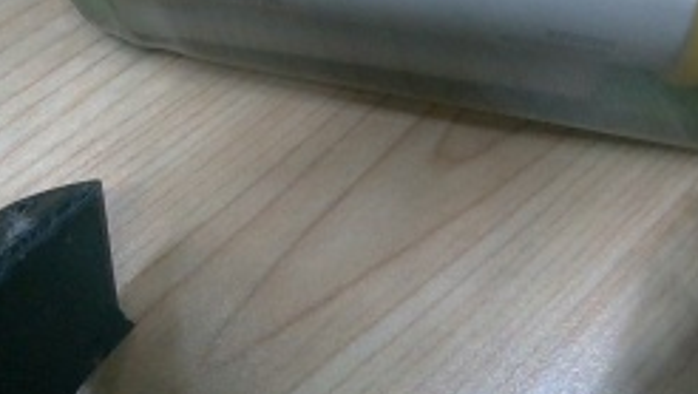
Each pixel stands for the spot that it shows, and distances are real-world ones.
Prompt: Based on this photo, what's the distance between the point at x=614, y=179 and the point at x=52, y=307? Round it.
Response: Roughly 9 cm

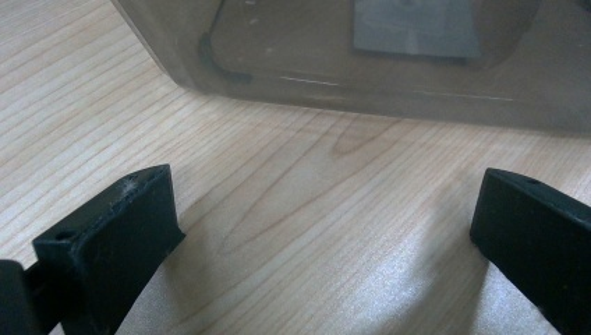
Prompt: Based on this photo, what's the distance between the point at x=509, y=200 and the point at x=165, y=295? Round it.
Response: Roughly 10 cm

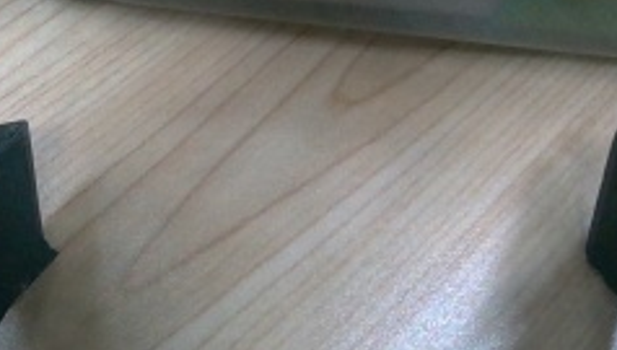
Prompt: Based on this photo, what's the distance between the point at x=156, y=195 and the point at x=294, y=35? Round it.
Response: Roughly 4 cm

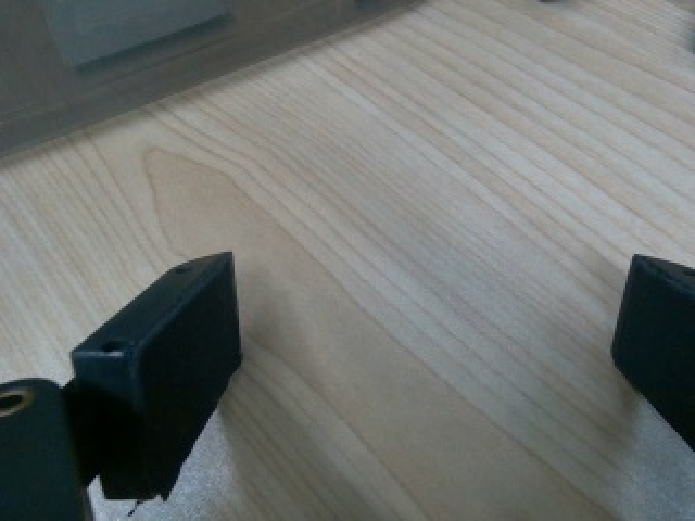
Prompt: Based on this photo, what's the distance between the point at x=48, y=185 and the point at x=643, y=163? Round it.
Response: Roughly 16 cm

